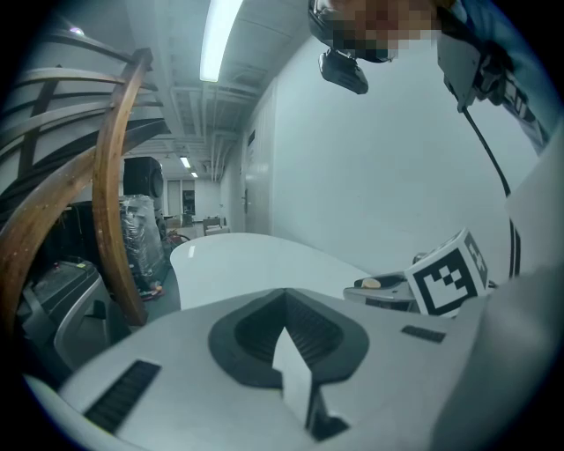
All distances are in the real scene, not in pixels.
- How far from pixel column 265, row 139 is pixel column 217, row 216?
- ~3.30 m.
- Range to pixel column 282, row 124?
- ~0.74 m.
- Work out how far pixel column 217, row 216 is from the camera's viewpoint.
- ~3.73 m.
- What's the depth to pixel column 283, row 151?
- ~0.76 m.
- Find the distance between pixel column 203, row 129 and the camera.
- ~1.66 m.
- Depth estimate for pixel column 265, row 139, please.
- ~0.99 m.
